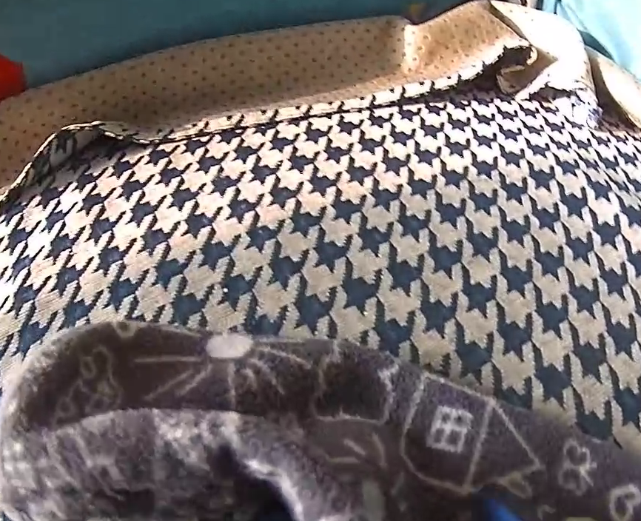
Tell me the distance from the viewpoint to the surface at (344, 32). 0.367m
checking depth order, the surface at (139, 68) or the surface at (582, 189) nearer the camera? the surface at (582, 189)
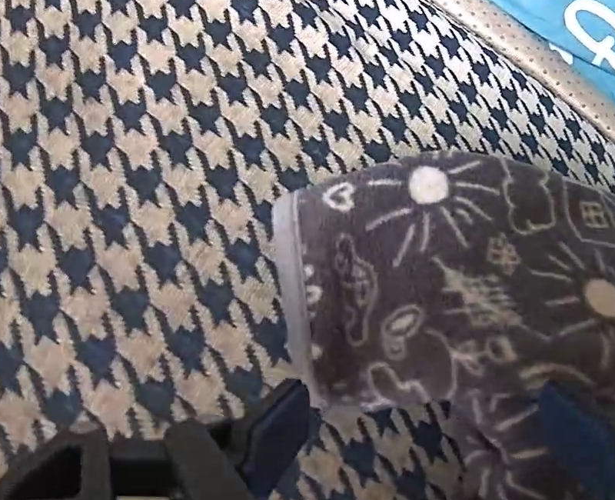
Tell me the distance from the viewpoint to the surface at (387, 327). 0.190m
checking depth order, the surface at (295, 246) or the surface at (494, 145) nearer the camera? the surface at (295, 246)
